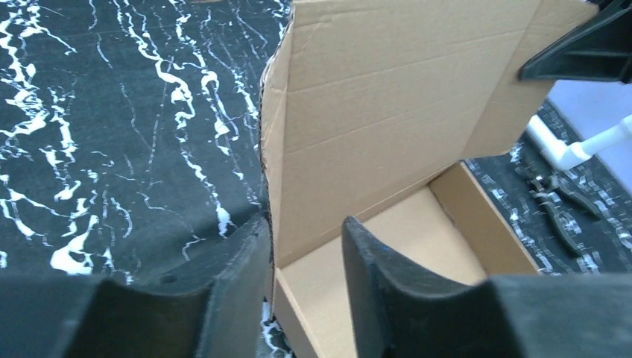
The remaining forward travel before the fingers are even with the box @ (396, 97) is 10.0 centimetres.
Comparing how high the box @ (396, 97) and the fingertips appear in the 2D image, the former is higher.
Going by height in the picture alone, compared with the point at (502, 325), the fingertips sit higher.
